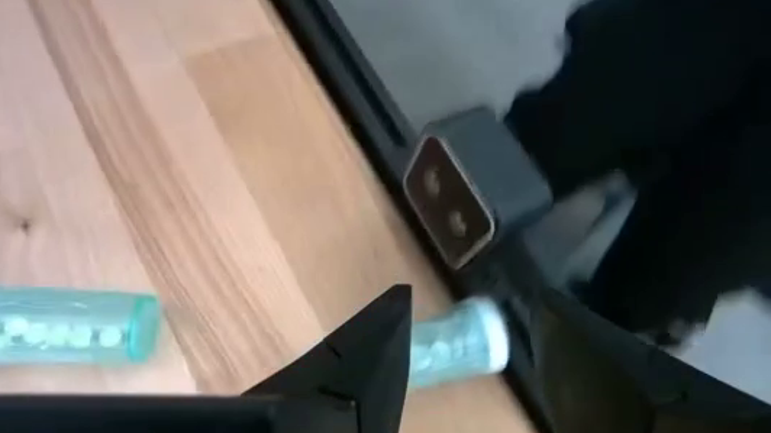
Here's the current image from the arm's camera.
How far is the pale teal bottle from my fingertips? A rough figure will do.
6 centimetres.
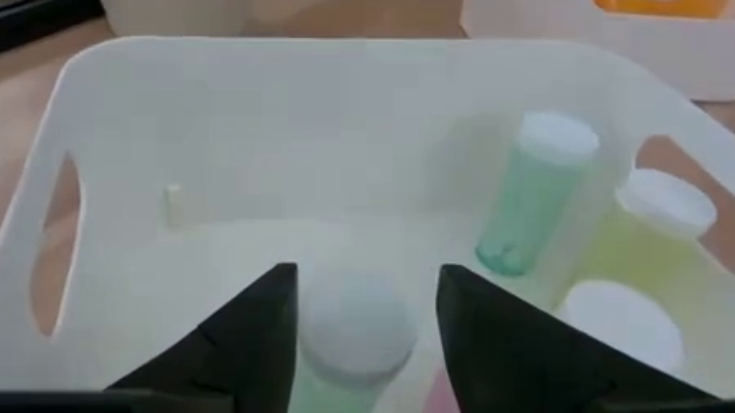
How far is the yellow-green bottle at <645, 224> from my fingertips? A rough figure will do.
10 centimetres.
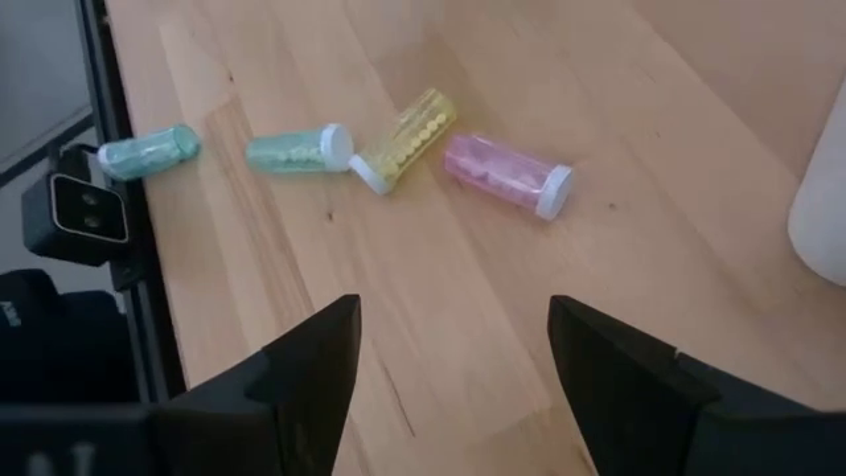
How far is the purple bottle from my fingertips? A rough figure will do.
12 centimetres.
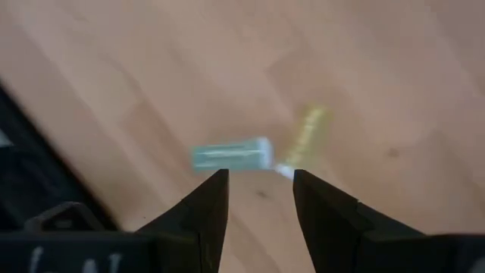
How far is the teal bottle at <229, 154> from my fingertips? A rough figure will do.
9 centimetres.
